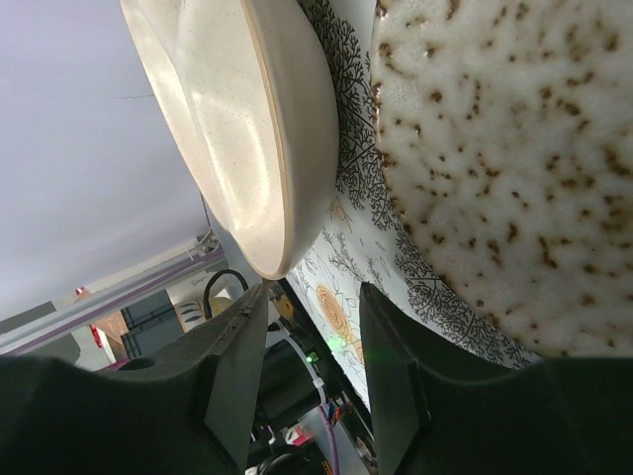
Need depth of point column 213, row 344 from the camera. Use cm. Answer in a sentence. I'd estimate 8.6 centimetres.
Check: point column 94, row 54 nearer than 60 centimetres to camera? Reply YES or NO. YES
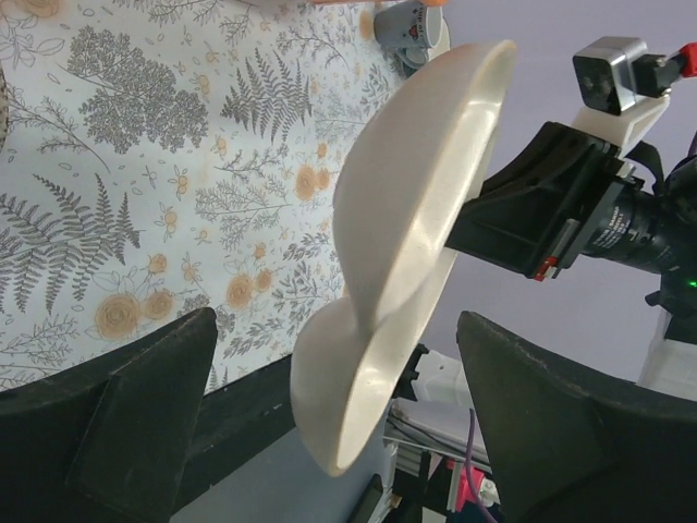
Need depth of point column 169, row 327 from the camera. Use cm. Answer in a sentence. I'd estimate 12.2 centimetres.
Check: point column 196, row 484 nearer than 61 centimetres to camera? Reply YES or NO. YES
